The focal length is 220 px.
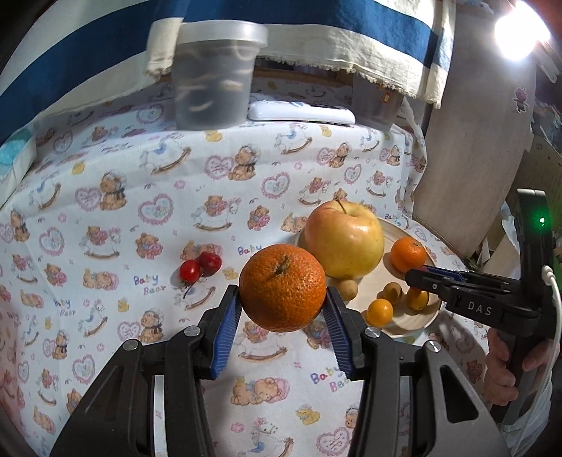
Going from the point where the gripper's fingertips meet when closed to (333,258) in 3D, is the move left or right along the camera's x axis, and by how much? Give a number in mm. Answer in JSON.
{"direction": "right", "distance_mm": 51}

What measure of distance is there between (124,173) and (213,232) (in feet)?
0.383

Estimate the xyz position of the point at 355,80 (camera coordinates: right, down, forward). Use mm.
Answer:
(119, -243, 261)

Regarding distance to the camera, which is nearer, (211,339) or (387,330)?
(211,339)

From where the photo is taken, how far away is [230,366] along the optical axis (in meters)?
0.157

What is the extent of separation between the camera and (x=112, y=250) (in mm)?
176

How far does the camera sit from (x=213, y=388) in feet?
0.455

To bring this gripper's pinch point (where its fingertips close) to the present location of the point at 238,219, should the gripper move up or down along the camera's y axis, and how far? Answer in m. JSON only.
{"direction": "up", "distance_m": 0.051}

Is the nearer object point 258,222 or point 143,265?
point 143,265

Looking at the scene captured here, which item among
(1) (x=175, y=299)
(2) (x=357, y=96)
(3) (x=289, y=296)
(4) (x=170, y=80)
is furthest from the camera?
(2) (x=357, y=96)

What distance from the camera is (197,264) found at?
221 millimetres

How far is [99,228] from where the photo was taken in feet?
0.512

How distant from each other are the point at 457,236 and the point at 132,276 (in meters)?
0.528

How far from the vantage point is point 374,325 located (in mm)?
182

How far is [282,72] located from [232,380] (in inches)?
17.31

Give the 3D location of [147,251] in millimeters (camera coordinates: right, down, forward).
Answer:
(-142, 19, 201)

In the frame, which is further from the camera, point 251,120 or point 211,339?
point 251,120

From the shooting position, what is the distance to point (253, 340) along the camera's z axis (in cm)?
18.0

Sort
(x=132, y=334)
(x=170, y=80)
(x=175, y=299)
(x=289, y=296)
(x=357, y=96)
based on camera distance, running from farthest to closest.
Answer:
(x=357, y=96)
(x=170, y=80)
(x=175, y=299)
(x=132, y=334)
(x=289, y=296)

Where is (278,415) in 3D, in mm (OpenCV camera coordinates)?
(-1, 144, 127)

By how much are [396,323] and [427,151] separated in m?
0.336

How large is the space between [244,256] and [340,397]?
188 mm

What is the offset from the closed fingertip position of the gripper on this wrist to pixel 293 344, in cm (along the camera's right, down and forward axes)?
(1.3, 6.6, 4.9)

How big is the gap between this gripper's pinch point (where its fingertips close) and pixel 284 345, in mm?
82

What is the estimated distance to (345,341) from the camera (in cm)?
7.4

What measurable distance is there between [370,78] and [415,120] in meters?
0.189

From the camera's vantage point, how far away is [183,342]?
0.219ft
